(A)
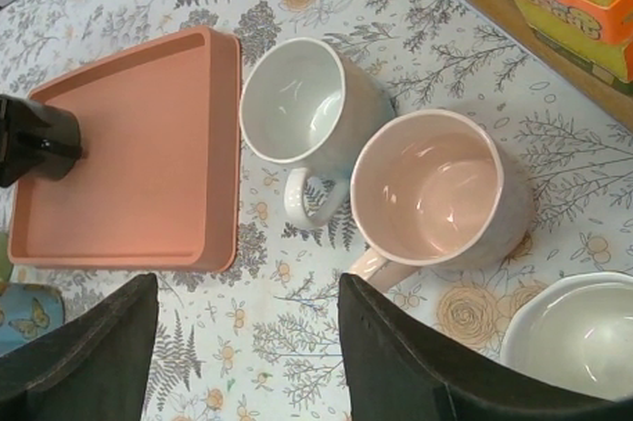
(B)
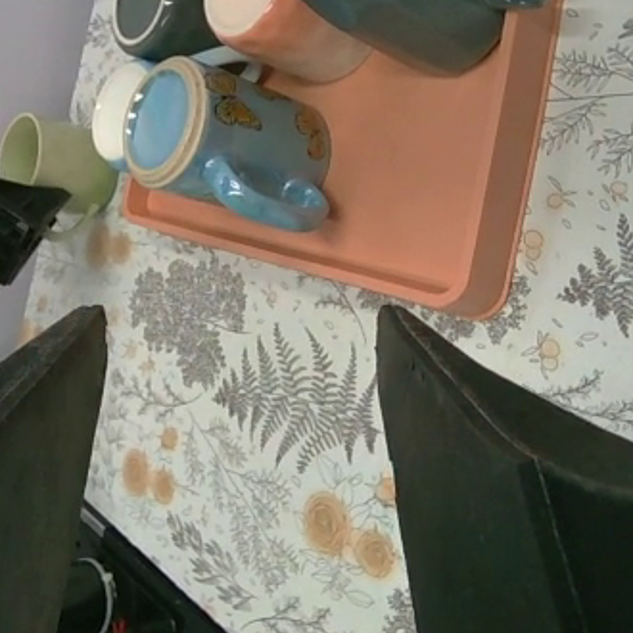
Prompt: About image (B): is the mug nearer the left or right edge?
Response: left

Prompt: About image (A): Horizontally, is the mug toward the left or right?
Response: right

